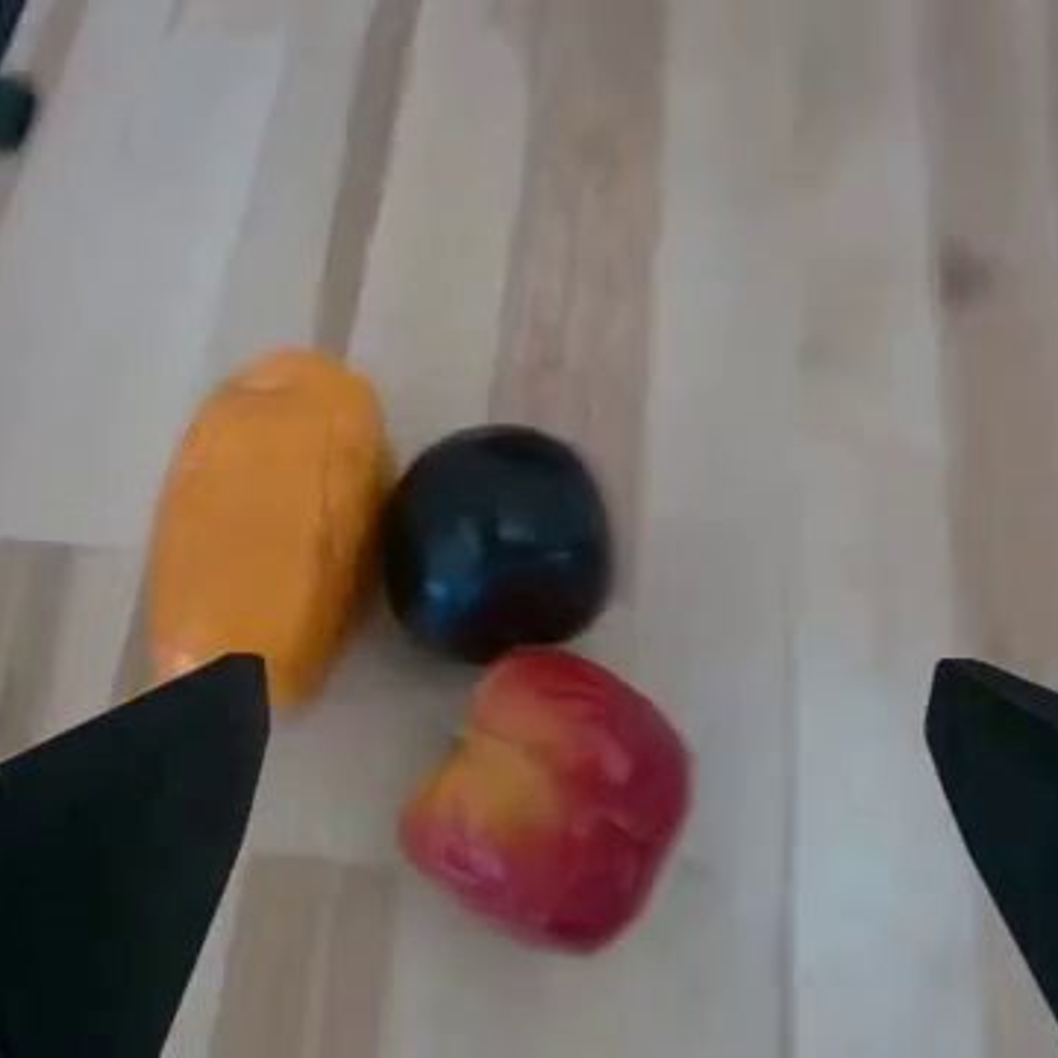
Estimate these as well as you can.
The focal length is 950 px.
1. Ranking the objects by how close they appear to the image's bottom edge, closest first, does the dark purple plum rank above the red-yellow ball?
no
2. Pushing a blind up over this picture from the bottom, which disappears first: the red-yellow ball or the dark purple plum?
the red-yellow ball
